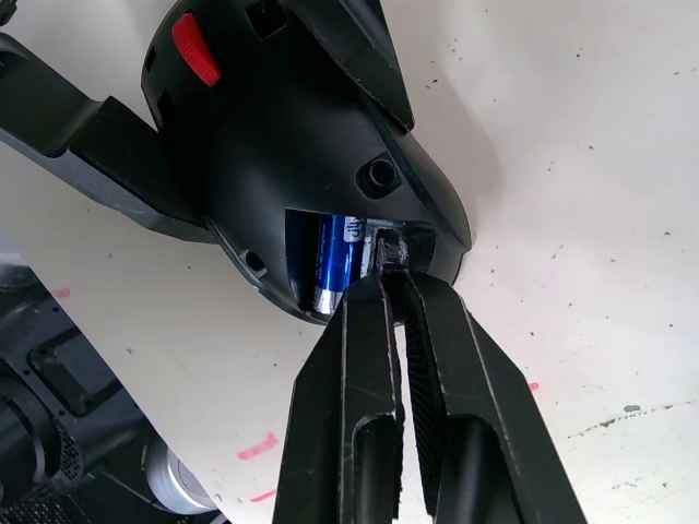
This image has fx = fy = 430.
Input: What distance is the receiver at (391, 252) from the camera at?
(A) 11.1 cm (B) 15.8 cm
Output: A
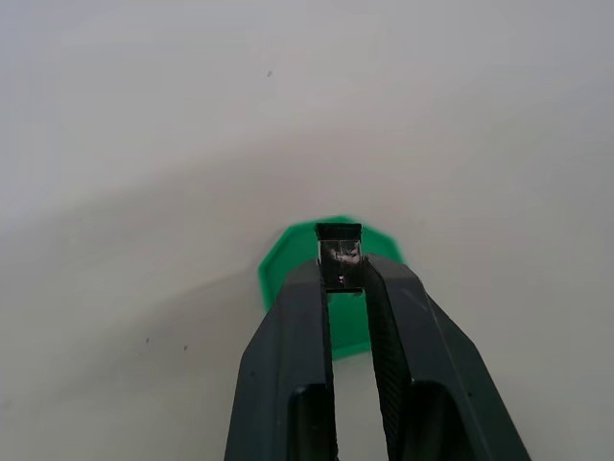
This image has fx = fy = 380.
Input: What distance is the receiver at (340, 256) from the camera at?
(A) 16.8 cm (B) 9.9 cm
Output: B
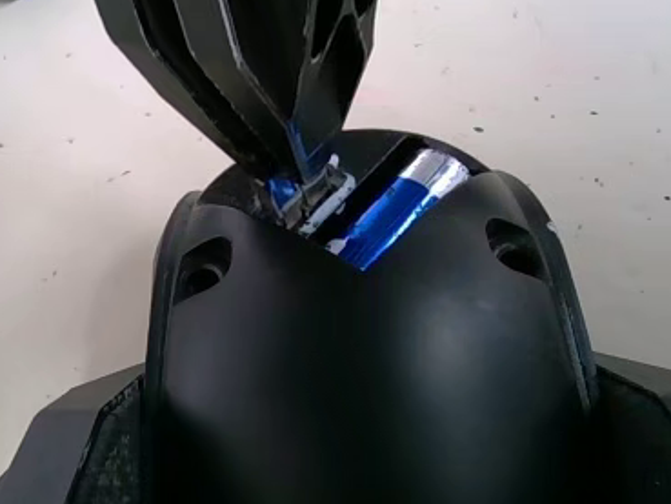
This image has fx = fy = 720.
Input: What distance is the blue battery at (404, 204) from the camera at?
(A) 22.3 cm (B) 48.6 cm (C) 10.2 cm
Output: C
